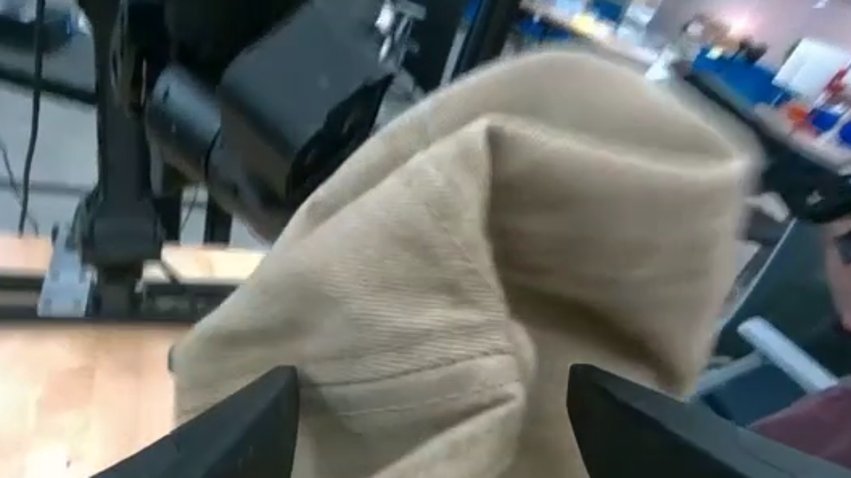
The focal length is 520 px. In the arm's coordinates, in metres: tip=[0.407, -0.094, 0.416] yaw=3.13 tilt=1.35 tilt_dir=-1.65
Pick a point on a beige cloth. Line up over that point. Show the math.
Beige cloth: pixel (505, 251)
Spot straight below the gripper: (427, 381)
Gap right in the image ≈ 0.012 m
Gap up in the image ≈ 0.022 m
Image right, in the arm's axes = (cos(yaw), sin(yaw)) = (cos(3.13), sin(3.13)) = (-1.000, 0.012)
Image up, in the arm's axes = (-sin(yaw), cos(yaw)) = (-0.012, -1.000)
Move = gap right × image right + gap up × image up = 0.012 × (-1.000, 0.012) + 0.022 × (-0.012, -1.000) = (-0.012, -0.022) m
Goal = tip + move = (0.407, -0.094) + (-0.012, -0.022) = (0.395, -0.116) m
Length of the move = √((-0.012)² + (-0.022)²) = 0.025 m
Lined up before moving (within 0.02 m)? 0.025 ≥ 0.02, so no
